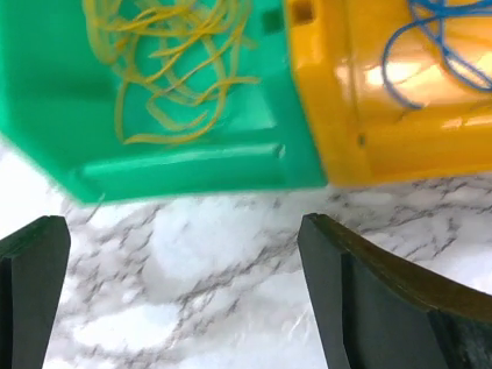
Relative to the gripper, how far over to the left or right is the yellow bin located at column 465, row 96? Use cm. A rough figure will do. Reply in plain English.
The off-center distance of the yellow bin located at column 465, row 96 from the gripper centerline is 11 centimetres to the right.
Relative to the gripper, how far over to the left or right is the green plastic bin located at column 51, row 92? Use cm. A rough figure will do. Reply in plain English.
The off-center distance of the green plastic bin located at column 51, row 92 from the gripper centerline is 6 centimetres to the left.
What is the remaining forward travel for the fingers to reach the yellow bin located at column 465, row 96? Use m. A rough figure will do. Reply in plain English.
Looking down the gripper's axis, the fingertips are behind the yellow bin located at column 465, row 96 by 0.06 metres.
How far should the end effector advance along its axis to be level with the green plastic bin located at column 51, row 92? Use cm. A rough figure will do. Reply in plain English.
To be level with the green plastic bin located at column 51, row 92, the gripper must still advance 7 centimetres.
